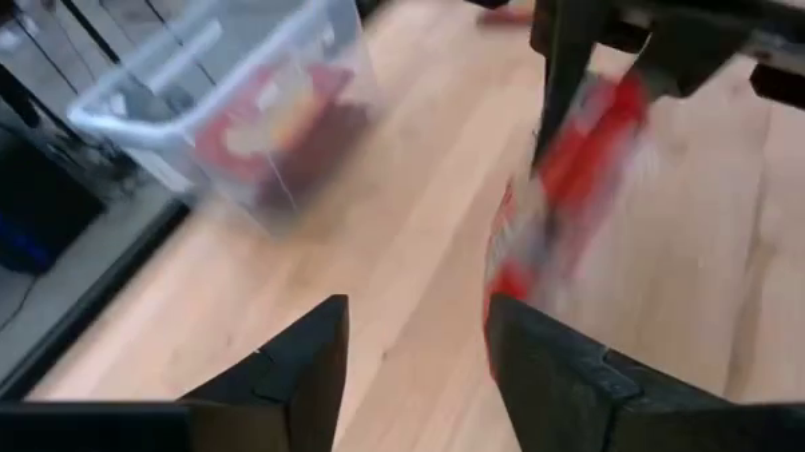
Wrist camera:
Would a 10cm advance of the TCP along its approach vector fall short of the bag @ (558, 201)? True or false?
False.

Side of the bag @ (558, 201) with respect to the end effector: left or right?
Right.

